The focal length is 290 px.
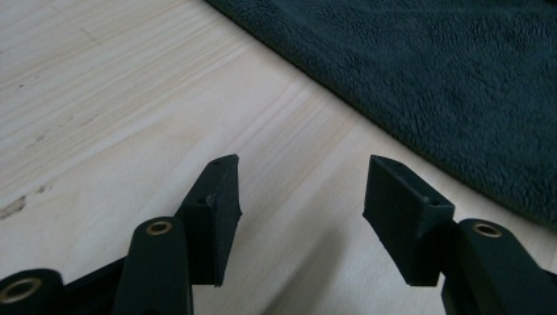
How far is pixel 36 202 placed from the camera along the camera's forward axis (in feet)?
0.369

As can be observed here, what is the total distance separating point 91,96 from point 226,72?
2.64 inches

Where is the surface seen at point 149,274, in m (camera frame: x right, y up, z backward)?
(-0.025, -0.022, -0.054)

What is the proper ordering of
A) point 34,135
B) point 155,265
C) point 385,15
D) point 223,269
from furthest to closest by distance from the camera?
point 385,15 > point 34,135 > point 223,269 > point 155,265

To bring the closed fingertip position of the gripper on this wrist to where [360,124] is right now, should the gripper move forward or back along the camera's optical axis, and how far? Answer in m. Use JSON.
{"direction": "forward", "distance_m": 0.033}

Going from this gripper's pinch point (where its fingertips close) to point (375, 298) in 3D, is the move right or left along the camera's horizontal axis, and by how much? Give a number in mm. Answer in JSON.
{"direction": "right", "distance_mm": 28}

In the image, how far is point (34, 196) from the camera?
113mm

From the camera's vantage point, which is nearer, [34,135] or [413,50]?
[34,135]

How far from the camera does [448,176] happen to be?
0.138 metres

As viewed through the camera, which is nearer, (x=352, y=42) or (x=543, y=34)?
(x=352, y=42)

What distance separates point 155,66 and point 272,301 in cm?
12.8

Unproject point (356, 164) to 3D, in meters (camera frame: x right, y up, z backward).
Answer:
(0.037, -0.003, -0.136)

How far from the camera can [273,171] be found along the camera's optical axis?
13.0cm

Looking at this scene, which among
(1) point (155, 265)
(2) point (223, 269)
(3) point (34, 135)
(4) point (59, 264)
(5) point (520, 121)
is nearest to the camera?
(1) point (155, 265)

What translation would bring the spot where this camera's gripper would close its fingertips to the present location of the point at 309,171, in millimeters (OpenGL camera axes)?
(5, 1, -18)

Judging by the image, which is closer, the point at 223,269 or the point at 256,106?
the point at 223,269

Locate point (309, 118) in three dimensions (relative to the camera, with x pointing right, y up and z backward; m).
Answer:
(0.016, 0.020, -0.145)

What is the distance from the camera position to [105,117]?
5.24 inches

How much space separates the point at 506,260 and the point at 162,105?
14.0 cm

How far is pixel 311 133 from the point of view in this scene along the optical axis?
0.463 feet

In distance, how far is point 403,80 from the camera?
0.506 feet

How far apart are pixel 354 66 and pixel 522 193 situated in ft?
0.330

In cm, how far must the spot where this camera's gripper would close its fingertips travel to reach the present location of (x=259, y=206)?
2.4

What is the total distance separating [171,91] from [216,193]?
3.56 inches

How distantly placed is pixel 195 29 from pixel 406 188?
0.148m

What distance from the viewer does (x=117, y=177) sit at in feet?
0.395

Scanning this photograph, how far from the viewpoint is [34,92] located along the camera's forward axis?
13.5 cm
